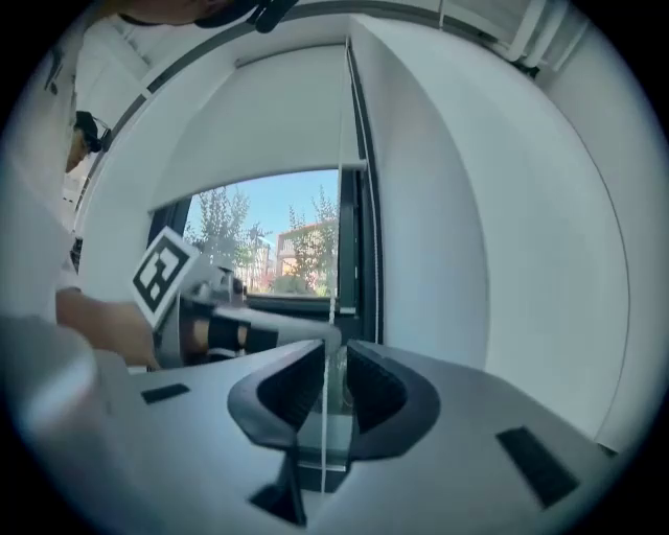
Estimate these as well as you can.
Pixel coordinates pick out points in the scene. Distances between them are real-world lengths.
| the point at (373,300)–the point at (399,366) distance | 212 mm |
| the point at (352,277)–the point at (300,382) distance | 254 mm |
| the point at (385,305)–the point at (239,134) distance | 584 mm |
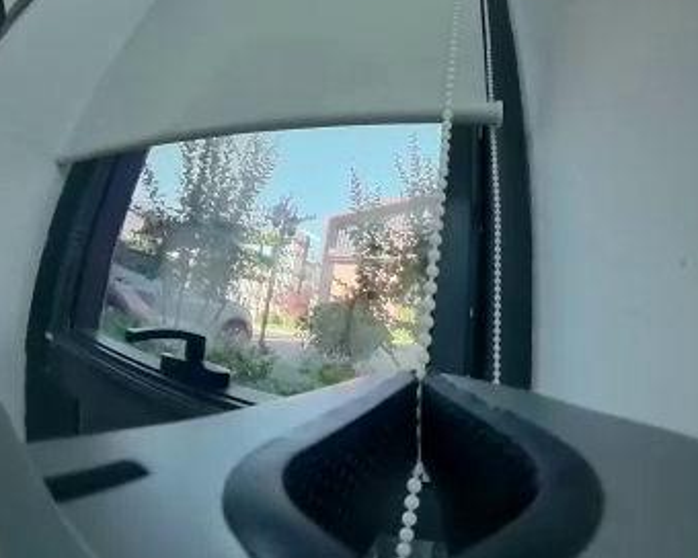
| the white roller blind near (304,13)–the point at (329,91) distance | 171 mm |
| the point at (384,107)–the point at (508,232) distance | 166 mm |
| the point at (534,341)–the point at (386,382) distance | 163 mm |
